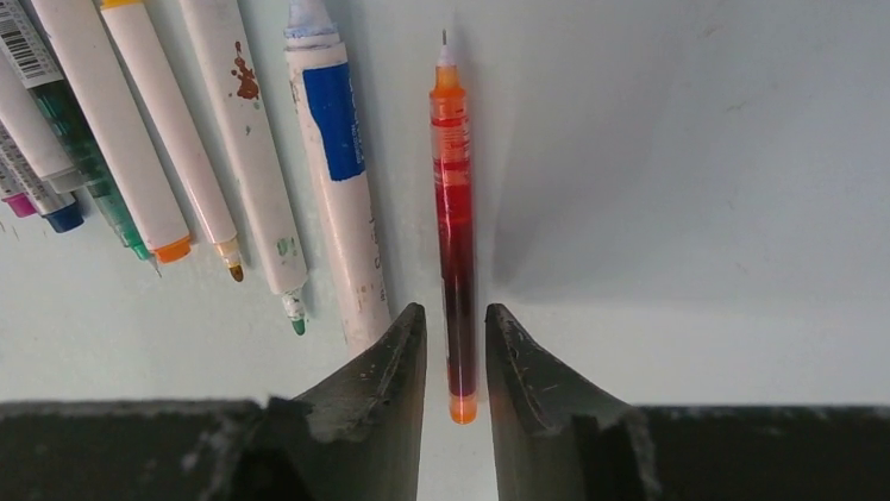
- For alignment with the dark blue cap at 64,219, what lateral step should the arm take (centimetres)?
- Close to 13 cm to the left.
- Tell me the gap between the fingertips and the pink cap at 23,207. [centimetres]
- Distance is 15 cm.
- How far must you still advance to be level with the dark blue cap at 64,219 (centimetres)?
- Roughly 3 cm ahead of the tips.
